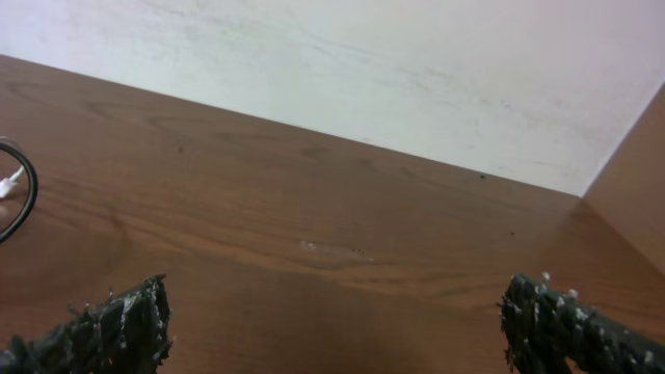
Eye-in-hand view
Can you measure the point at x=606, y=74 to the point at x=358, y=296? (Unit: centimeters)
56.6 centimeters
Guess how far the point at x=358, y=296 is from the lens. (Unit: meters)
0.315 meters
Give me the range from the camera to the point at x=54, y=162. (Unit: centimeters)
36.4 centimeters
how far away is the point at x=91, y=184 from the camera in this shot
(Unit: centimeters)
35.0 centimeters
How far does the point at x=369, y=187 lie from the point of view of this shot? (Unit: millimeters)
489 millimeters
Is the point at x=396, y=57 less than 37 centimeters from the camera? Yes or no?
no
